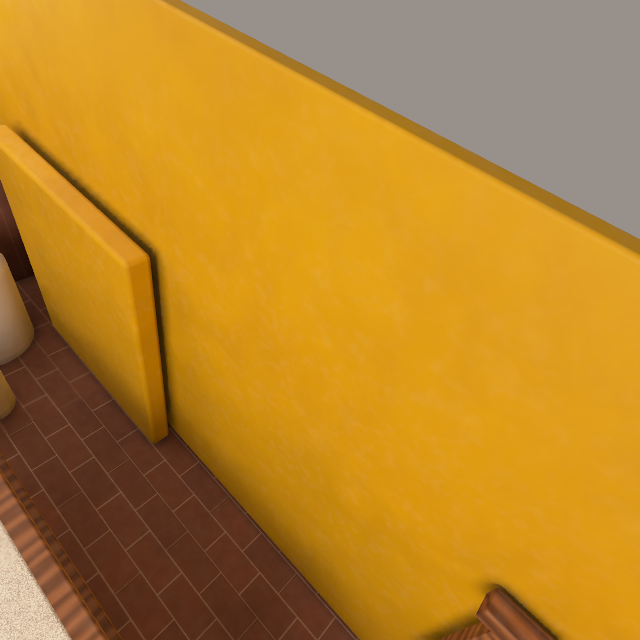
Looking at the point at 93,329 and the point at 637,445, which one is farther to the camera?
the point at 93,329

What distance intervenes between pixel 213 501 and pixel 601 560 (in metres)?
1.741

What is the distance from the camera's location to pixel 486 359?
766mm

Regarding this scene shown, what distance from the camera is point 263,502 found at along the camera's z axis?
188.6 cm

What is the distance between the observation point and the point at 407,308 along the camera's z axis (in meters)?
0.837

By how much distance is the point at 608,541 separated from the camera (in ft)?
2.508

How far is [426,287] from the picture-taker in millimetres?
784

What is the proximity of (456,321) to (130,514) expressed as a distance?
1895mm

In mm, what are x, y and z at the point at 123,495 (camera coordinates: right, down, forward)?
(-935, 835, 2057)

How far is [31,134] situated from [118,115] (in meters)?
0.835

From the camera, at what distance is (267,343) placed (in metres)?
1.254

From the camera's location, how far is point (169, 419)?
2297 mm

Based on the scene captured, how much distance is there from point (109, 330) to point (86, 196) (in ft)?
1.792

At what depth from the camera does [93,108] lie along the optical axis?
4.358 ft

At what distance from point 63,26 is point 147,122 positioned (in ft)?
1.352

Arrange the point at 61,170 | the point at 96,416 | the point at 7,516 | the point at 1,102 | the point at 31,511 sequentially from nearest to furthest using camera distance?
the point at 7,516, the point at 31,511, the point at 61,170, the point at 1,102, the point at 96,416

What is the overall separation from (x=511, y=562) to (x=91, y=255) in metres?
1.582

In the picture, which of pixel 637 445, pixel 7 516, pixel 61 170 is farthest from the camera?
pixel 61 170

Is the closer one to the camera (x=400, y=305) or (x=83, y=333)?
(x=400, y=305)

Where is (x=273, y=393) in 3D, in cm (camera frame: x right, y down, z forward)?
(-14.7, 23.3, 136.8)

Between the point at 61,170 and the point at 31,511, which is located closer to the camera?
the point at 31,511

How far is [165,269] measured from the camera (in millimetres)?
1497

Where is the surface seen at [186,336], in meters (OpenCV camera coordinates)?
(-0.505, 0.062, 1.637)
